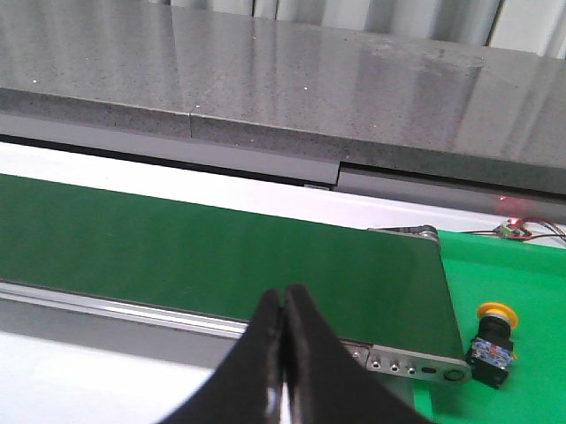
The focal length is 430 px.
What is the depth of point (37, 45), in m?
0.782
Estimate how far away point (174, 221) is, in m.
0.458
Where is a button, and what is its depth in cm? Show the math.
Pixel: (491, 340)
Endpoints: (483, 384), (503, 305)
Apparent size = sqrt((503 - 483)^2 + (384 - 305)^2) = 81 px
Actual size ≈ 8.1 cm
Depth = focal length * actual size / apparent size = 430 * 8.1 / 81 = 43.0 cm
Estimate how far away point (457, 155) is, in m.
0.585
